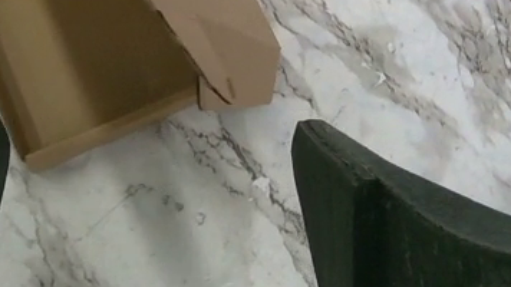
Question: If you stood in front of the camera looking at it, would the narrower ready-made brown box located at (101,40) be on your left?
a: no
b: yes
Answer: a

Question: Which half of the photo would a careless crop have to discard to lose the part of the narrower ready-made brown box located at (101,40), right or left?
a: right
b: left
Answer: b

